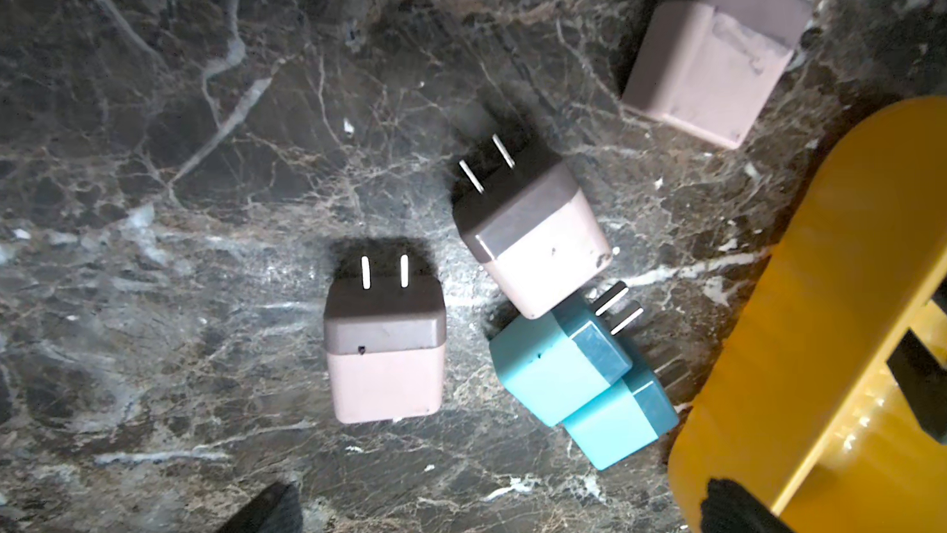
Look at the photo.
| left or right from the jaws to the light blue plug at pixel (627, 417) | Right. |
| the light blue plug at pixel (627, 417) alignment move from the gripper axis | 56 mm to the right, 54 mm down. |
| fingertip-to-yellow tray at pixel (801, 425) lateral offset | 115 mm to the right. |
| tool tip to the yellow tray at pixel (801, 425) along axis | 55 mm. |
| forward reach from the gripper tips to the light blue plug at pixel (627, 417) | 75 mm. |
